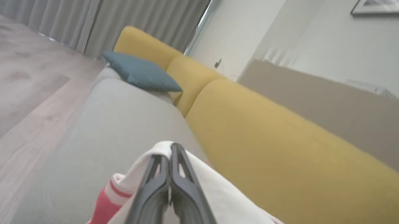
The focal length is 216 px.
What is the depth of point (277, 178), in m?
0.64
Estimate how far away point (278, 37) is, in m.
1.58
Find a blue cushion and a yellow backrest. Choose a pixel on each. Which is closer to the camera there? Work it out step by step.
Blue cushion: at (141, 72), depth ≈ 145.5 cm
Yellow backrest: at (283, 149), depth ≈ 67.0 cm
Compare the depths: 67.0 < 145.5
Closer: yellow backrest
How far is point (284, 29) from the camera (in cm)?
156.4
